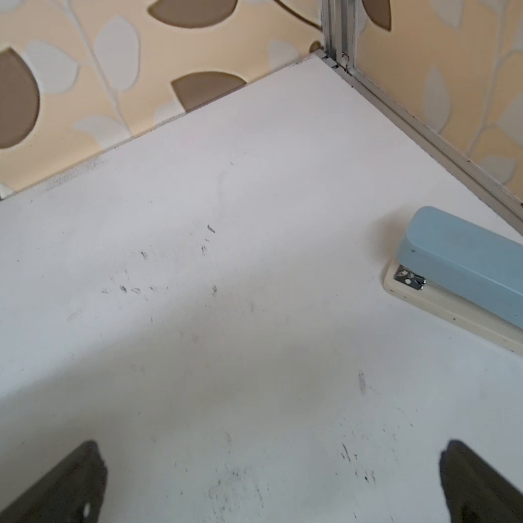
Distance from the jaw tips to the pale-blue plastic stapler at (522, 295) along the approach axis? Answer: 10.9 centimeters forward.
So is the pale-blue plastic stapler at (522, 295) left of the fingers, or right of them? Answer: Easy: right.
